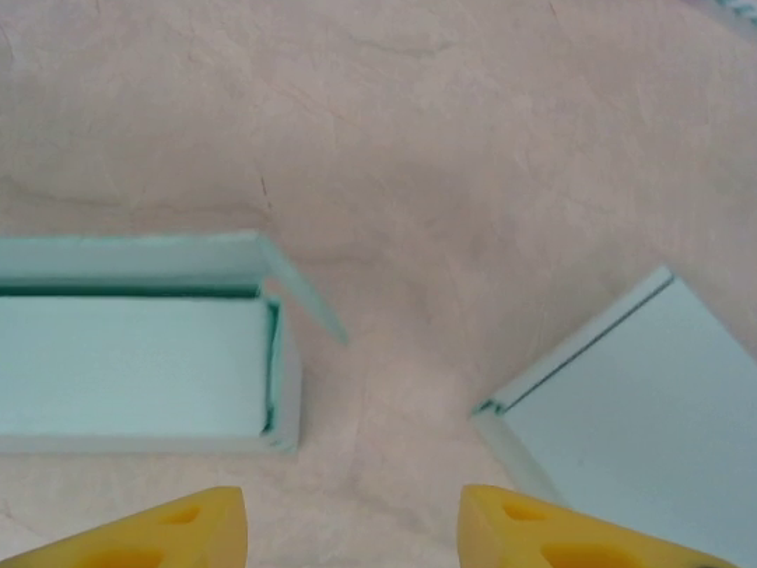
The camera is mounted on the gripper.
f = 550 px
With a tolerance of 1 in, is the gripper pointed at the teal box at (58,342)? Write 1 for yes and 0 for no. 0
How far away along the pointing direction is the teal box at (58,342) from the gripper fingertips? About 0.064 m.
